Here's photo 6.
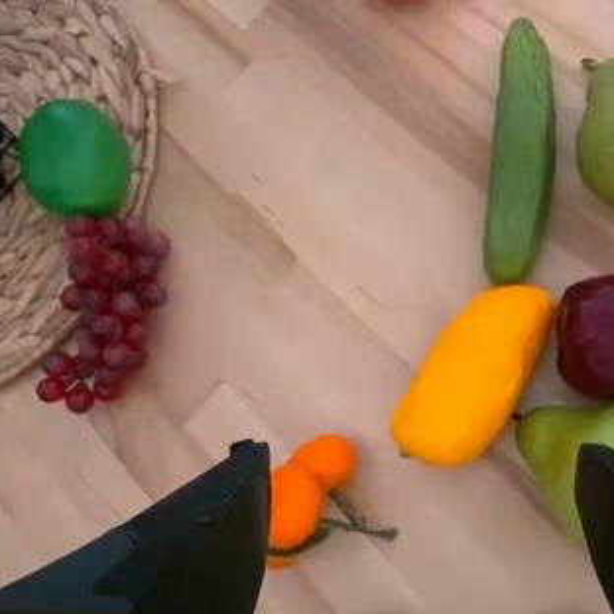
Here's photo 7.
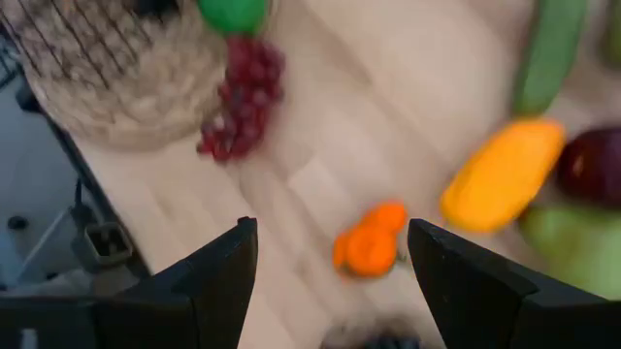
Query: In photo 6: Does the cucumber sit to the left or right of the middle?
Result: right
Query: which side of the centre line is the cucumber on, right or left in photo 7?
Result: right
